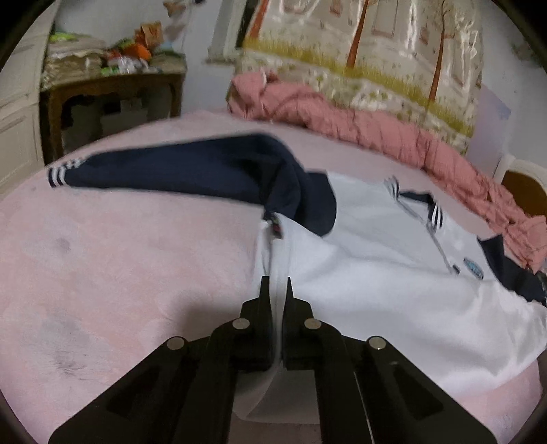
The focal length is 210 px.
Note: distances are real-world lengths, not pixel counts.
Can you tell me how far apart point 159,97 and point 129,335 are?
4.778 ft

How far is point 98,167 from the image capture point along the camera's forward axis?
0.23m

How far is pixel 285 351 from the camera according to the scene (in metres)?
0.07

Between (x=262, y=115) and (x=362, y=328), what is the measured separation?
80.6 cm

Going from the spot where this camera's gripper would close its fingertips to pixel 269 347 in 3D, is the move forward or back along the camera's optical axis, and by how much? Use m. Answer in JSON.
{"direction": "back", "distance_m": 0.064}

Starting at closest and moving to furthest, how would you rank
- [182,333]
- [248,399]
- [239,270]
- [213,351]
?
[213,351] → [248,399] → [182,333] → [239,270]

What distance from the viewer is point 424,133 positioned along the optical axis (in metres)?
0.73

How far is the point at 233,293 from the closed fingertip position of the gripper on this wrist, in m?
0.04

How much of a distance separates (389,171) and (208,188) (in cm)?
56.4

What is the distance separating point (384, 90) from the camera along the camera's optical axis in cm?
78.3

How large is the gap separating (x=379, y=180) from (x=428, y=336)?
1.339 ft

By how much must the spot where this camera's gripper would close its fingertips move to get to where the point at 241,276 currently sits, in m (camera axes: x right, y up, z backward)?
(-0.024, -0.004, -0.032)

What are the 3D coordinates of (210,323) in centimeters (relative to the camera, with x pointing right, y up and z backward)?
(-4.1, -6.3, -12.4)

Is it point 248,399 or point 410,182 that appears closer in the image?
point 248,399

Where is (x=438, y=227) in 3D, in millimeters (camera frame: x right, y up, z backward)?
(339, 1, -332)

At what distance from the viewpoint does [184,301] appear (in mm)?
132

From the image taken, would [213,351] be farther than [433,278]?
No

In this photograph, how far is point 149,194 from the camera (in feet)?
0.73

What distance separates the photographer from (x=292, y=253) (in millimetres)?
154

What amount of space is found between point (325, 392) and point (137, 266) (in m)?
0.16

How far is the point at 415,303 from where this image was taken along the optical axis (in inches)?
5.97

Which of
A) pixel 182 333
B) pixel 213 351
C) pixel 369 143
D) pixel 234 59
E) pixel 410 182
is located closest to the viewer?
pixel 213 351

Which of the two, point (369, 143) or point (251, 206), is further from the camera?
point (369, 143)

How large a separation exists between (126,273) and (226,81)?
1.31 meters

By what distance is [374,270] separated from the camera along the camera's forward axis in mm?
168

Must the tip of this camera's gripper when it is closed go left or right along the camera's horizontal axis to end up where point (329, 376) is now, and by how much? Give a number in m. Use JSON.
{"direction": "right", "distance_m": 0.017}

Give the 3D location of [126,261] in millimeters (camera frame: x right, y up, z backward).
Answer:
(-121, -28, -143)
